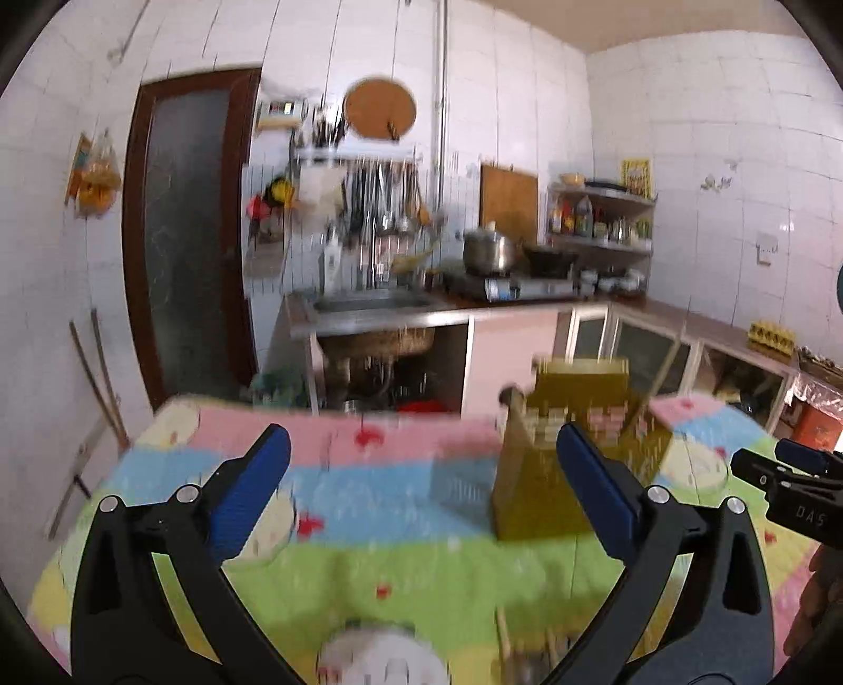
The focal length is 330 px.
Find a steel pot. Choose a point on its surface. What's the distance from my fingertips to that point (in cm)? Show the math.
Where the fingertips would meet: at (421, 420), depth ≈ 13.1 cm
Steel pot: at (490, 253), depth ≈ 134.0 cm
Forward = object depth − fingertip depth = 134.0 − 13.1 = 120.9 cm
Right of the fingertips ≈ 29.3 cm
Down from the fingertips ≈ -38.6 cm
Straight-line distance = √(forward² + right² + down²) = √(120.9² + 29.3² + (-38.6)²) = 130.3 cm
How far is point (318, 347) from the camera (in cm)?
105.9
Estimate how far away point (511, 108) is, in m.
1.59
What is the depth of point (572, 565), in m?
0.22
